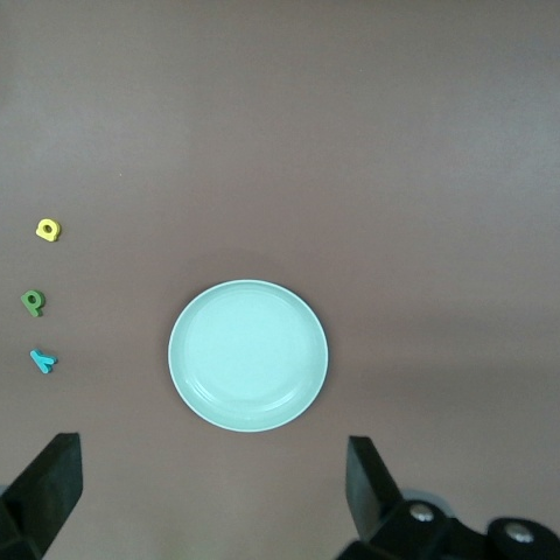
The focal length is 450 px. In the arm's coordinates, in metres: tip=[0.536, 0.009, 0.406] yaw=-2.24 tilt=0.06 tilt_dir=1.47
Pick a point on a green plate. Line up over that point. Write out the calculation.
Green plate: at (247, 356)
Going straight down, the gripper lands at: (251, 283)
Offset right in the picture ≈ -0.006 m
Offset up in the picture ≈ -0.098 m
Picture right, in the arm's axes = (cos(yaw), sin(yaw)) = (cos(-2.24), sin(-2.24)) = (-0.620, -0.784)
Picture up, in the arm's axes = (-sin(yaw), cos(yaw)) = (0.784, -0.620)
Move = offset right * picture right + offset up * picture up = -0.006 * (-0.620, -0.784) + (-0.098) * (0.784, -0.620) = (-0.073, 0.065) m
Goal = tip + move = (0.536, 0.009) + (-0.073, 0.065) = (0.463, 0.074) m
Length of the move = sqrt((-0.073)^2 + 0.065^2) = 0.098 m
Lined up to begin with (within 0.02 m)? 0.098 >= 0.02, so no
